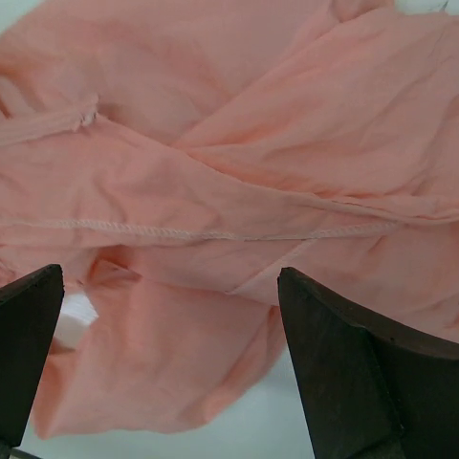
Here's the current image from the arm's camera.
how far forward along the gripper's pointing direction is the cloth located at (218, 143) relative to the finger tips
In centimeters, please.
Answer: 8.4 centimetres.
Identify whether the cloth located at (218, 143) is left or right of the gripper in the image.
Answer: Right.
